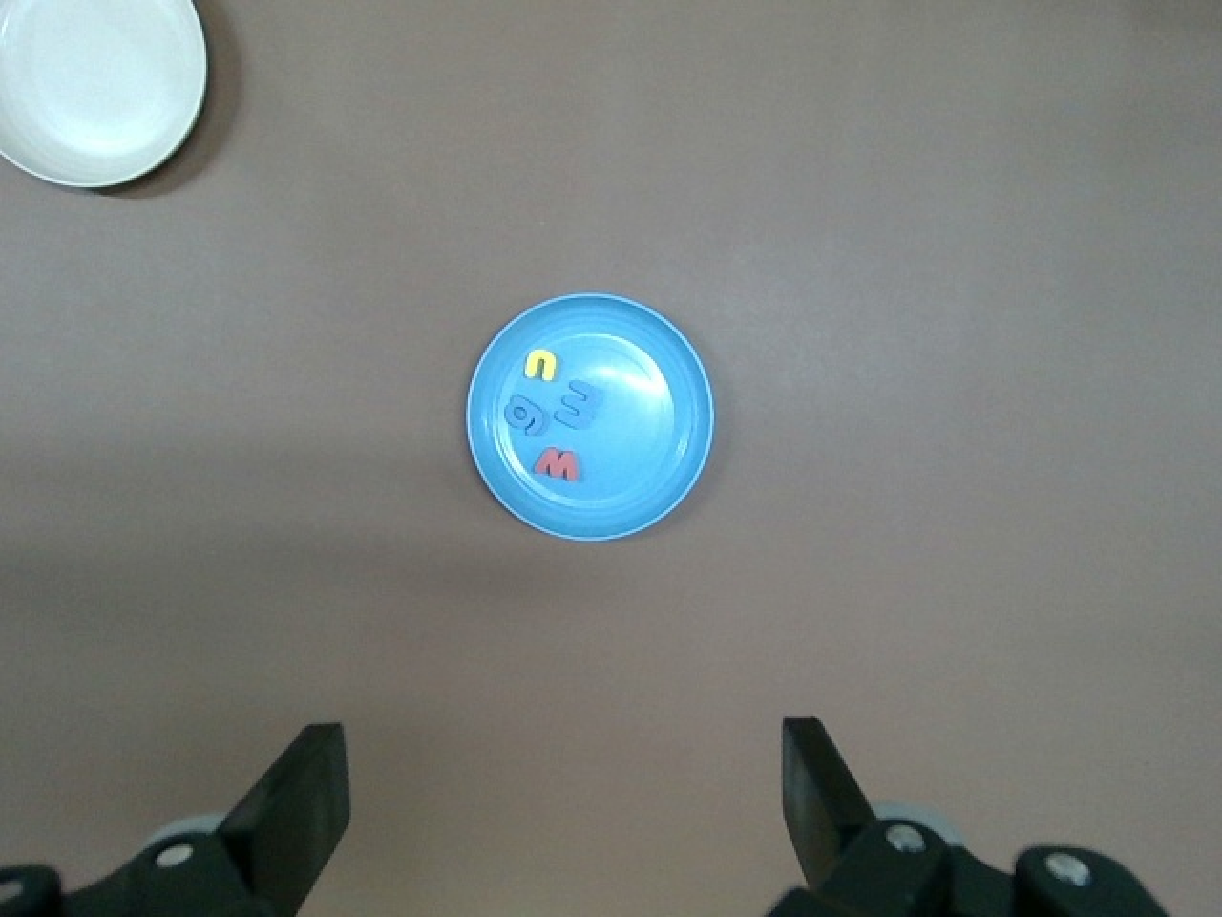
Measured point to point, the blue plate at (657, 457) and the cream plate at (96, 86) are 54.3 centimetres apart.
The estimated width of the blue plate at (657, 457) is 19.9 centimetres.
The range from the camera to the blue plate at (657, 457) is 61.1 centimetres.
